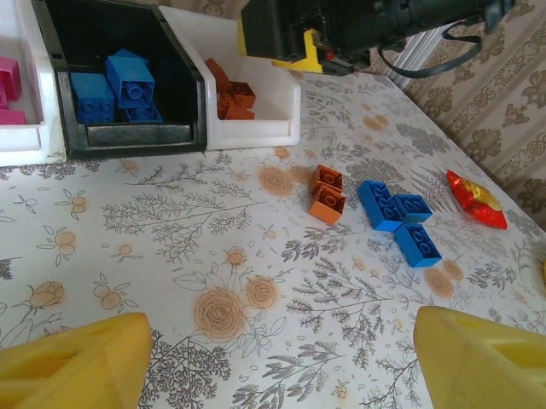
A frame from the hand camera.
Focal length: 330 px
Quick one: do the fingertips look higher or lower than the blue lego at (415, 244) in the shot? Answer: lower
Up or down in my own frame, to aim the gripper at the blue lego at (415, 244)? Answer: down
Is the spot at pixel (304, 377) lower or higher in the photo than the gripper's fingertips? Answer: lower
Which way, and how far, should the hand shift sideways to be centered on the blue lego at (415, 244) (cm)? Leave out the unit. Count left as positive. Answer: -15.4
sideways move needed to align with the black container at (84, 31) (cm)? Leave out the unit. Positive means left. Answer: 20.4
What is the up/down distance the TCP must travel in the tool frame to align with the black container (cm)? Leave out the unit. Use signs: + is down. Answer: -8.5
